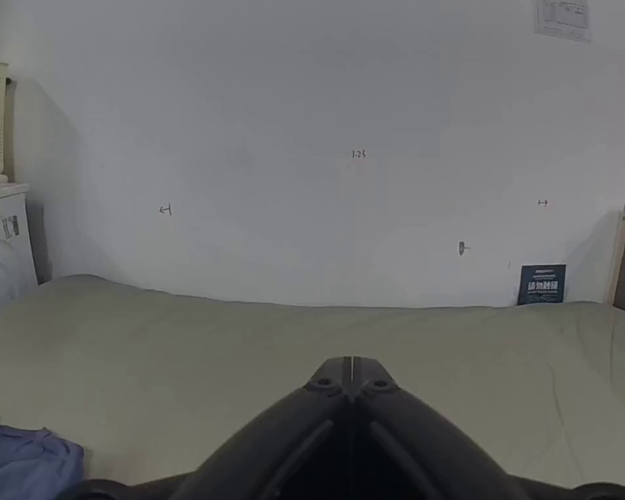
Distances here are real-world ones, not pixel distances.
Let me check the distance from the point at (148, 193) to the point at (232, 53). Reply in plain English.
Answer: About 54.4 centimeters apart.
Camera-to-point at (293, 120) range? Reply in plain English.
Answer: It's roughly 106.6 centimeters from the lens.
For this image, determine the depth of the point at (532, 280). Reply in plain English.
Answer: 110.3 centimeters from the camera.
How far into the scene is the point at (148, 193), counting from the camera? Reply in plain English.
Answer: About 119.3 centimeters from the camera.
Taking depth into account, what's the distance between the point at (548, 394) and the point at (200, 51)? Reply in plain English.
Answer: ~133.2 centimeters
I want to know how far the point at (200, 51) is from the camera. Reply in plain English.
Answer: Depth: 104.1 centimeters.
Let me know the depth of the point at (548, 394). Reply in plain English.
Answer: Looks like 63.4 centimeters.
